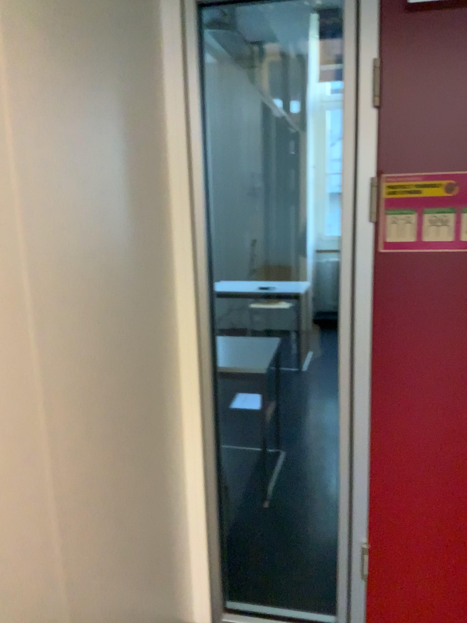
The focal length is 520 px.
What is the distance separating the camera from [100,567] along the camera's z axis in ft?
3.84

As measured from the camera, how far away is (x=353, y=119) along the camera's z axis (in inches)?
56.1

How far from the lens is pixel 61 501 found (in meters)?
1.01

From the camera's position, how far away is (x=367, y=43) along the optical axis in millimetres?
1370

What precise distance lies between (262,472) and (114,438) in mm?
1968

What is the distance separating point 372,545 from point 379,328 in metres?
0.71

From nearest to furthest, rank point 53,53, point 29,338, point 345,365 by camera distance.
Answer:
point 29,338 → point 53,53 → point 345,365

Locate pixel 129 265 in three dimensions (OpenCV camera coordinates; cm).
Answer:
(-26, -10, 131)

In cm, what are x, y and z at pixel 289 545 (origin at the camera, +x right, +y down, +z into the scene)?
(26, 110, 239)

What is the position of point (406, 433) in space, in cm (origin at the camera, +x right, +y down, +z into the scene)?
(52, 39, 157)

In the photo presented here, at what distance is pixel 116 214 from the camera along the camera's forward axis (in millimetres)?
1236

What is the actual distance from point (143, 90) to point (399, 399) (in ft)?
3.71

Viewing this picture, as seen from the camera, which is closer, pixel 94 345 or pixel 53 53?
pixel 53 53

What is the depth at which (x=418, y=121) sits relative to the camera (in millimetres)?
1384

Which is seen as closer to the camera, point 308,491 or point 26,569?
point 26,569

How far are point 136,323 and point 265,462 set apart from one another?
2047 millimetres

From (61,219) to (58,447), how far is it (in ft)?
1.43

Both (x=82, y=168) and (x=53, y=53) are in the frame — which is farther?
(x=82, y=168)

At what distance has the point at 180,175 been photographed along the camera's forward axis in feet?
5.14

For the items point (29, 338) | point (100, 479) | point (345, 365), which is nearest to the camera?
point (29, 338)

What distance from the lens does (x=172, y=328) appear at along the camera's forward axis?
163 cm

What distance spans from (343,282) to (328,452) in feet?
6.56

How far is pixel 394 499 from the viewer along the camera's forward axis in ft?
5.31
